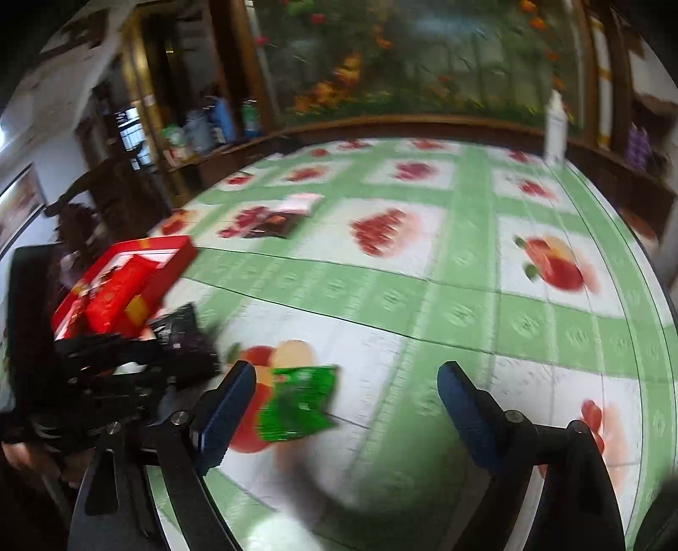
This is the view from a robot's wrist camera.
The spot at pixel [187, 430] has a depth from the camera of 6.3 cm.
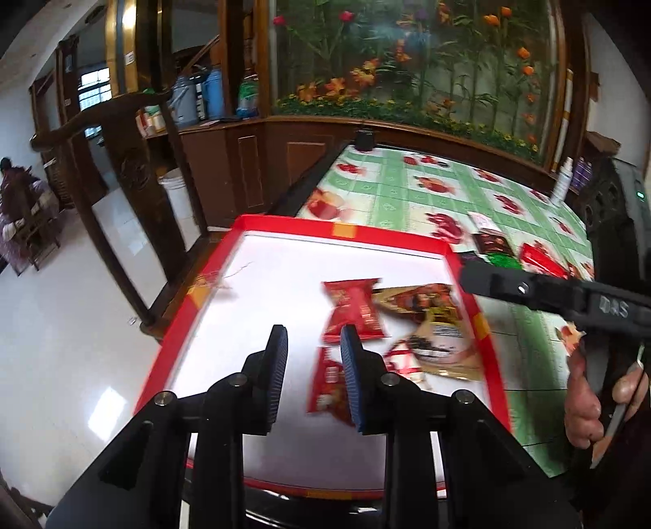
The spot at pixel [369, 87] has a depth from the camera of 109.0 cm.
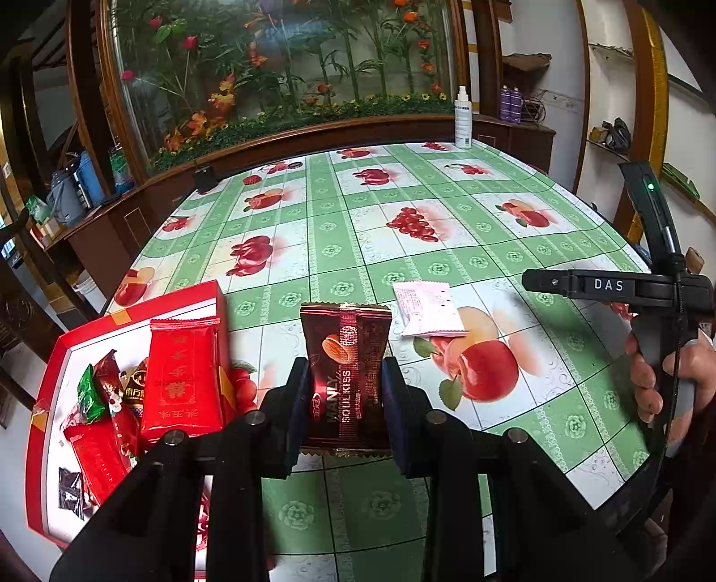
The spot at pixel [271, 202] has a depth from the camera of 46.0 cm.
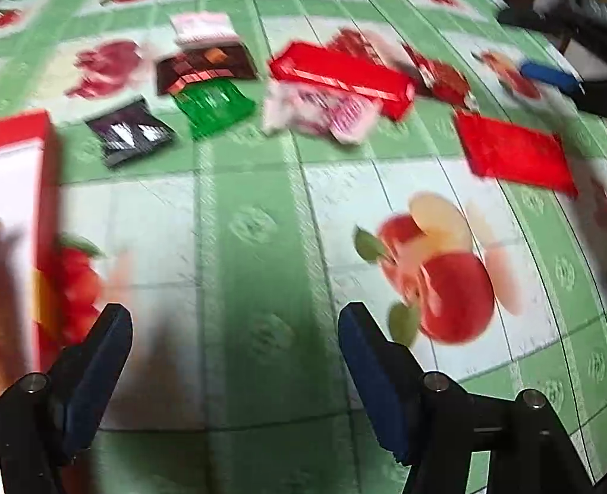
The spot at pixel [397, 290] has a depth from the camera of 17.9 cm.
